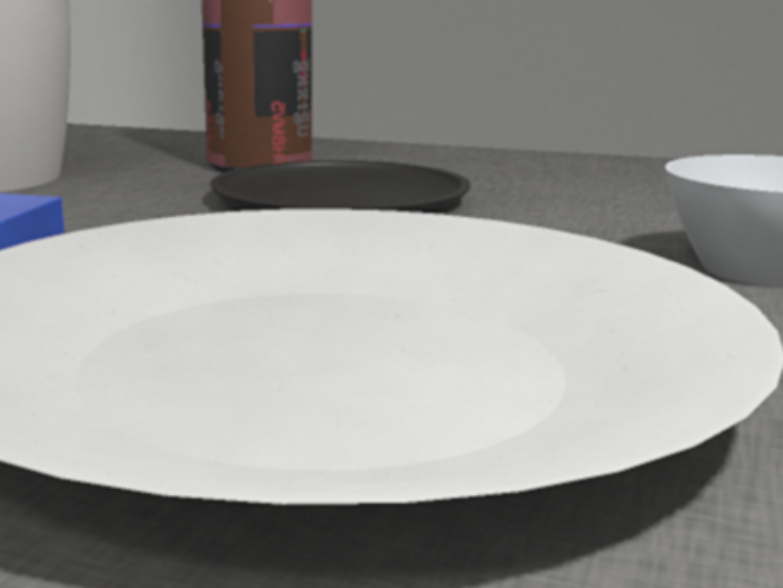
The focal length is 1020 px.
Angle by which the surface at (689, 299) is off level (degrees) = 24 degrees
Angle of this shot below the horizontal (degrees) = 17 degrees
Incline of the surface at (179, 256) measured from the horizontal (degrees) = 24 degrees
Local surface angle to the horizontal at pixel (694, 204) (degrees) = 68 degrees
